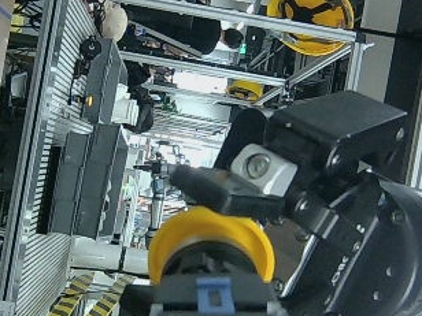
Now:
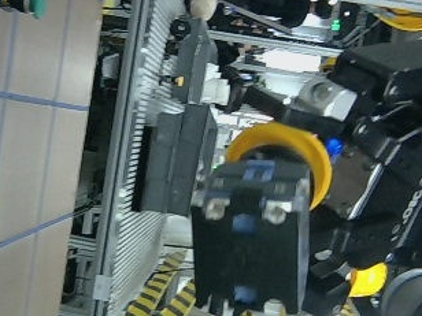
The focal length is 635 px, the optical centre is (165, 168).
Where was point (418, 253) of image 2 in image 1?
moved
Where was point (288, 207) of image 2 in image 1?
moved
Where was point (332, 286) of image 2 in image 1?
moved
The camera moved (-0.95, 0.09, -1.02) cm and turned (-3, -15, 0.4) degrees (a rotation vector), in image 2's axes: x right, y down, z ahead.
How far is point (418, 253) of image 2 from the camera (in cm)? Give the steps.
In image 1: it moved, so can't triangulate
Depth ≈ 33.8 cm
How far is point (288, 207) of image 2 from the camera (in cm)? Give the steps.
In image 1: it moved, so can't triangulate
Depth ≈ 26.5 cm
